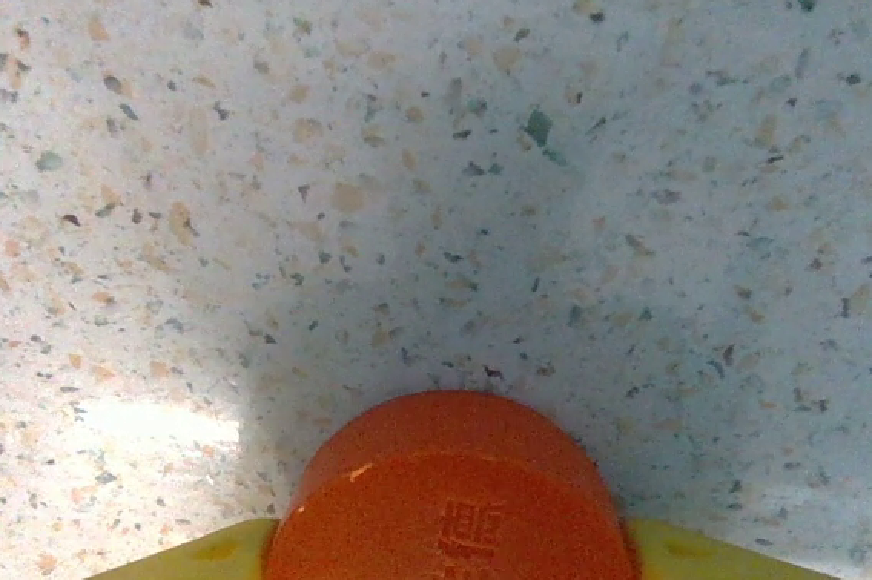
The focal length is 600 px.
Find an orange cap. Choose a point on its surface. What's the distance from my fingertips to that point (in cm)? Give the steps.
Where the fingertips would meet: pixel (450, 551), depth ≈ 9.3 cm
Orange cap: pixel (447, 556), depth ≈ 7.7 cm
Ahead = object depth - fingertip depth = 7.7 - 9.3 = -1.6 cm
Right of the fingertips ≈ -0.1 cm
Down from the fingertips ≈ -0.5 cm
Total distance = √(ahead² + right² + down²) = √((-1.6)² + (-0.1)² + (-0.5)²) = 1.7 cm
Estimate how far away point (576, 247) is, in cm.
8.2
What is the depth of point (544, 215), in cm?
8.1
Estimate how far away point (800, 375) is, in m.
0.086
